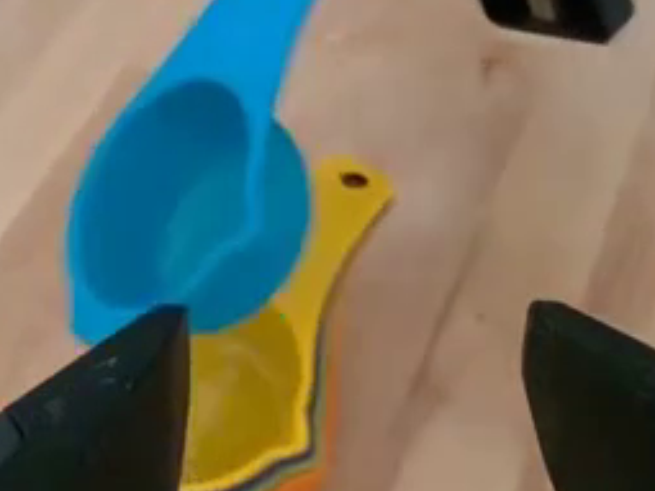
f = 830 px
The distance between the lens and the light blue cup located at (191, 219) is 22.0 cm.
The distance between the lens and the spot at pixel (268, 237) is 19.9 cm.
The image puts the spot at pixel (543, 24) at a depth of 28.9 cm.
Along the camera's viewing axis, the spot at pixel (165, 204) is 22.0 cm out.
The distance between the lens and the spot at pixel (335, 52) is 39.7 cm.
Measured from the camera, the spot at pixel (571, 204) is 34.8 cm away.
